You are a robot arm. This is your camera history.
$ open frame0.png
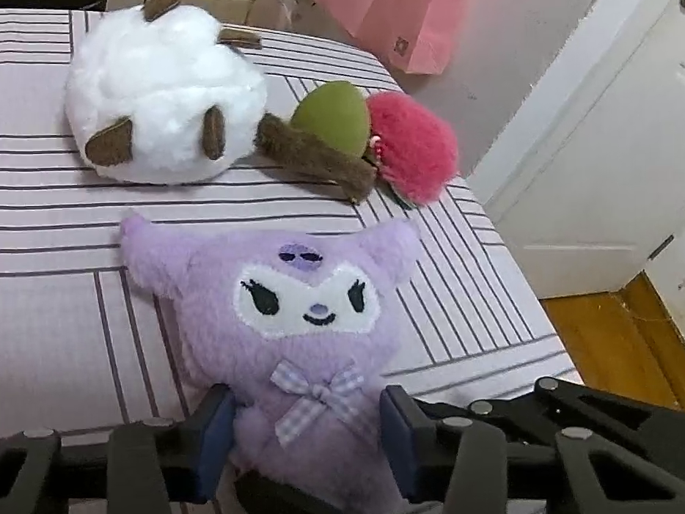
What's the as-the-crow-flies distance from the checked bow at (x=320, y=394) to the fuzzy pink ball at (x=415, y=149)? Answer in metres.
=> 0.153 metres
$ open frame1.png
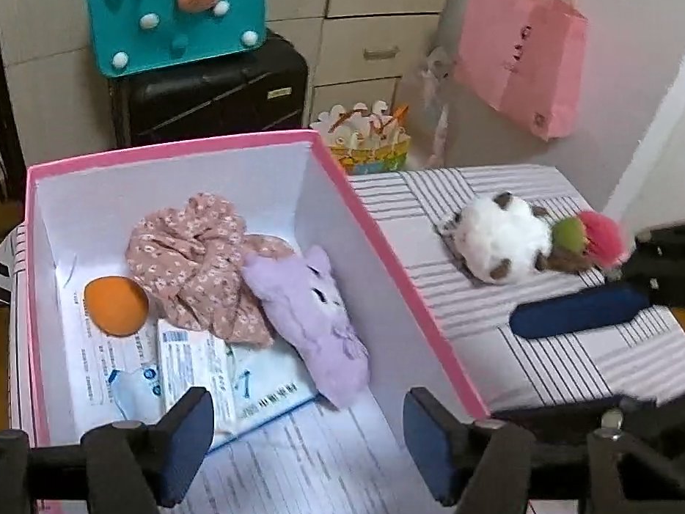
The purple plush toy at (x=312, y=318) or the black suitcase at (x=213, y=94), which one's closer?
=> the purple plush toy
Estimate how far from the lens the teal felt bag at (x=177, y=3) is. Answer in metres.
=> 0.759 metres
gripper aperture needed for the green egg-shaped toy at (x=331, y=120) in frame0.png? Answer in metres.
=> 0.033 metres
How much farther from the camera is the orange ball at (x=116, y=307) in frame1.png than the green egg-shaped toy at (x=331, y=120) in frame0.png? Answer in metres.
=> 0.106 metres
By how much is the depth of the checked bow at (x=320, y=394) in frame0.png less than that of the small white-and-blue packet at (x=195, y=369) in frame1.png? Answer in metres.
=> 0.166 metres
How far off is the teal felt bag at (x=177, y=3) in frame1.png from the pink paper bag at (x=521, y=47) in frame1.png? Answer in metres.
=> 0.654 metres
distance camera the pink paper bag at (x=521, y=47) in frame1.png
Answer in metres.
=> 0.951 metres
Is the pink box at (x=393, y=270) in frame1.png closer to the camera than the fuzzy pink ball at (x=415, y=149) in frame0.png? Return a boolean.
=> false
